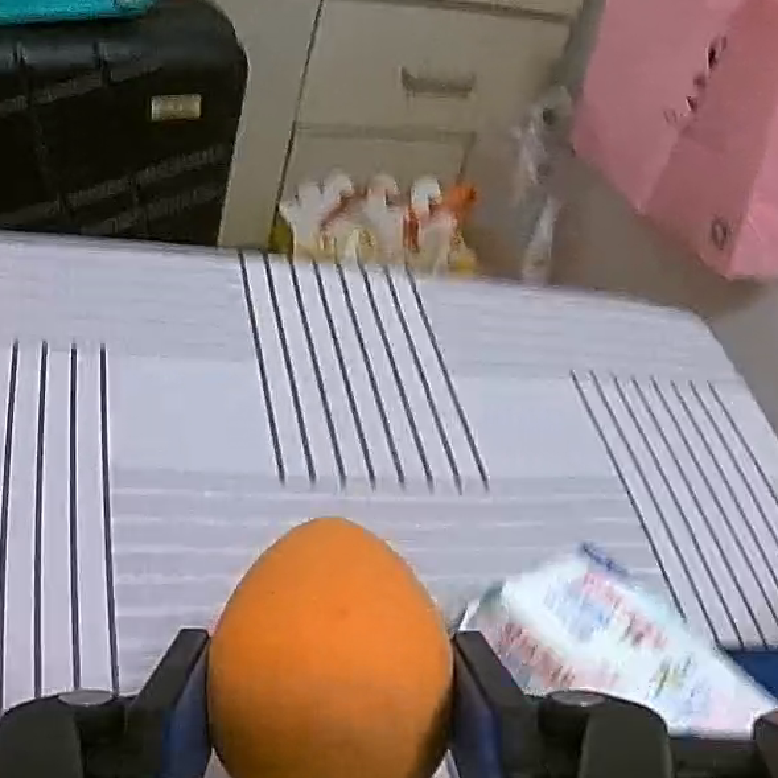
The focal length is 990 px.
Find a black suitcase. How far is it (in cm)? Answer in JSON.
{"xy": [71, 124], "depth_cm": 82.3}
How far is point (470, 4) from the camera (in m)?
1.106
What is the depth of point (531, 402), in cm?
36.7
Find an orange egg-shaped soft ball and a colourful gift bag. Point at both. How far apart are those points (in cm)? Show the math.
Orange egg-shaped soft ball: at (328, 655), depth ≈ 12.9 cm
Colourful gift bag: at (703, 106), depth ≈ 85.3 cm
Gap in the image plane ≈ 49.2 cm
Depth gap = 85.3 - 12.9 = 72.4 cm
Straight-line distance = √(gap in the image plane² + depth gap²) = √(49.2² + 72.4²) = 87.5 cm
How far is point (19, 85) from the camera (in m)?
0.779
